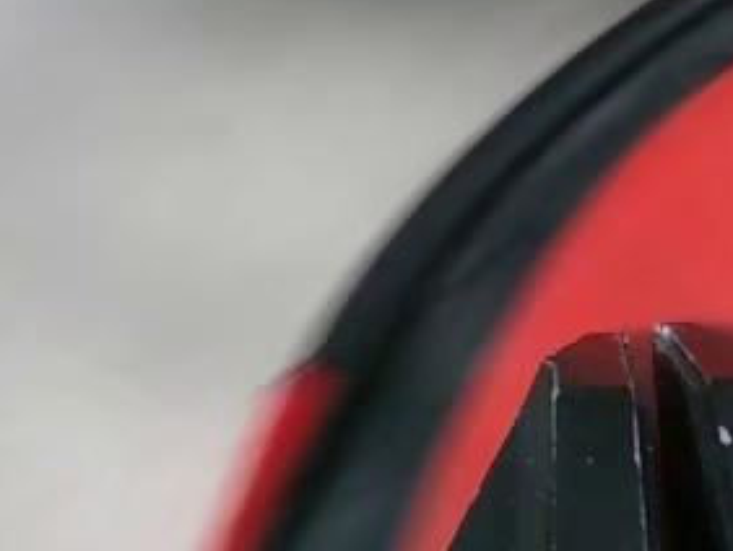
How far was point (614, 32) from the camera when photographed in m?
0.11

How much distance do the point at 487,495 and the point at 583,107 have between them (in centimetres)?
5.3

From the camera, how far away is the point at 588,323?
102 millimetres

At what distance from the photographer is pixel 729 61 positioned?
0.11m

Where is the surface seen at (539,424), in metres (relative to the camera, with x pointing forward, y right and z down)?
(0.078, 0.013, 0.011)

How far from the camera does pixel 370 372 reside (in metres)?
0.10

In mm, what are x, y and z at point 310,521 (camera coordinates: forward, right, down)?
(100, -5, 23)

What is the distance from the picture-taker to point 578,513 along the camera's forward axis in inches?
2.70

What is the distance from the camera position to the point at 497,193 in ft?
0.35

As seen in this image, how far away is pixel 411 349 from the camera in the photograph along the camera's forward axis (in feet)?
0.34

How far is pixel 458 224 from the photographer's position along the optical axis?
10.7cm

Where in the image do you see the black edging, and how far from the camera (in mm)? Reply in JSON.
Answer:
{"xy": [482, 222], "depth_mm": 107}
